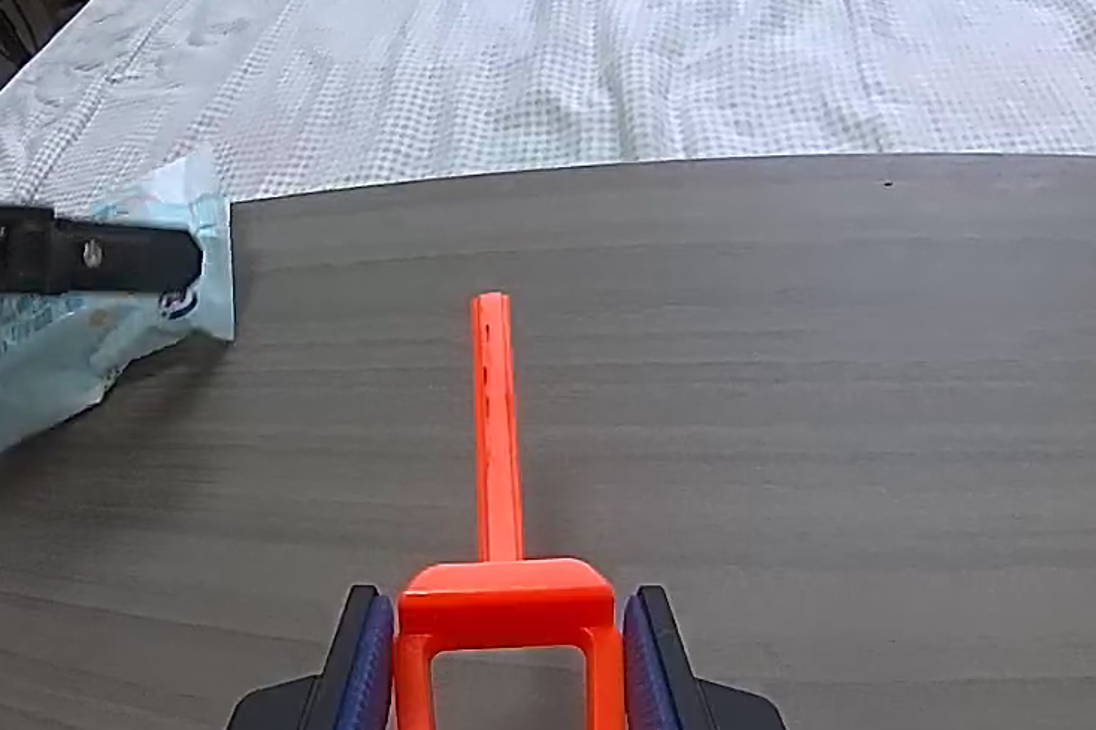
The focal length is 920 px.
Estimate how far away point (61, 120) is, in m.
0.63
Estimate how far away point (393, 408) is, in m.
0.23
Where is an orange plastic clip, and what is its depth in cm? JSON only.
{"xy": [511, 600], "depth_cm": 11.9}
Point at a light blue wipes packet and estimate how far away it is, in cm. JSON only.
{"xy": [47, 351], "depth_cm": 25.4}
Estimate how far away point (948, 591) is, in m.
0.16
